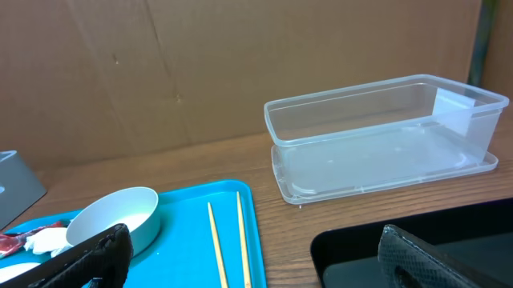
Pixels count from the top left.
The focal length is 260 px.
Q: Lateral offset direction of the black tray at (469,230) relative to the TCP: left or right? Answer in a sentence.
A: To bring the tool in line with the black tray, nudge it right.
Q: What's the camera depth reading for the black tray? Answer in a sentence.
A: Measured from the camera, the black tray is 0.275 meters away.
